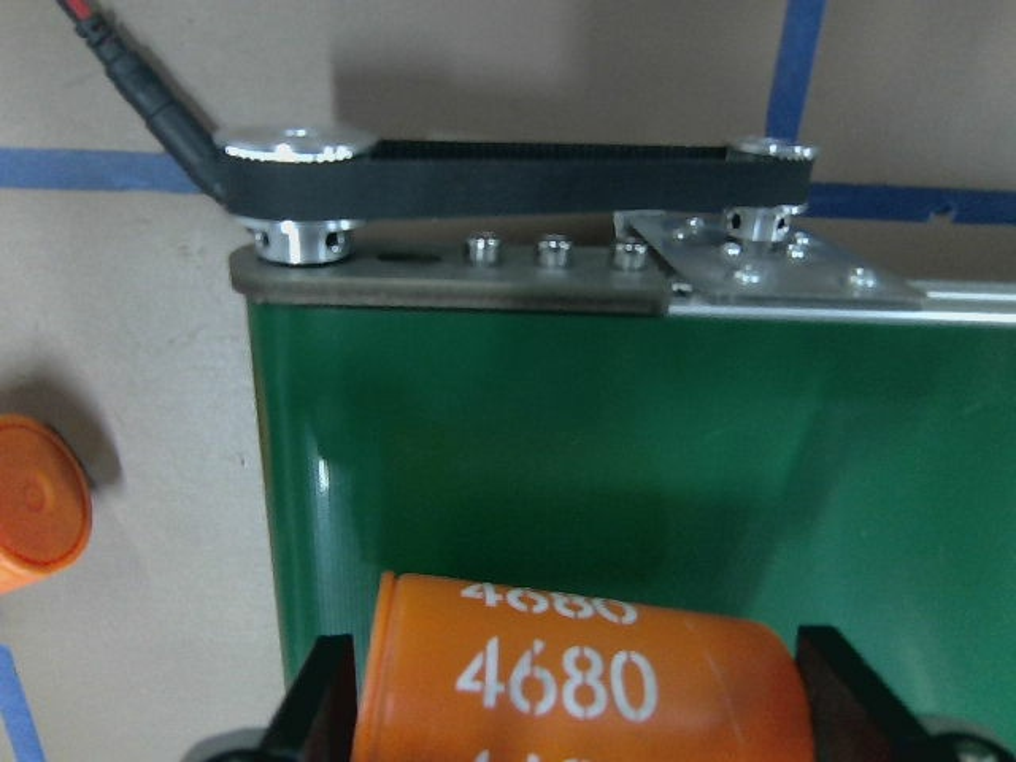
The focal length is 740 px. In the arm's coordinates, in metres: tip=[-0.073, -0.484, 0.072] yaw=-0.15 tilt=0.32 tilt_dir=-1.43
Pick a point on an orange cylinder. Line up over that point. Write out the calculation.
Orange cylinder: pixel (580, 685)
Where the gripper would land: (561, 610)
Offset right in the picture ≈ -0.003 m
Offset up in the picture ≈ 0.018 m, ignoring height (the point only appears below the landing spot because of the viewpoint)
Picture right, in the arm's axes = (cos(yaw), sin(yaw)) = (cos(-0.15), sin(-0.15)) = (0.989, -0.149)
Picture up, in the arm's axes = (-sin(yaw), cos(yaw)) = (0.149, 0.989)
Move = offset right × picture right + offset up × picture up = -0.003 × (0.989, -0.149) + 0.018 × (0.149, 0.989) = (0.000, 0.018) m
New position = tip + move = (-0.073, -0.484) + (0.000, 0.018) = (-0.073, -0.466) m
Distance to move = √(0.000² + 0.018²) = 0.018 m
Lined up already (within 0.02 m)? 0.018 < 0.02, so yes
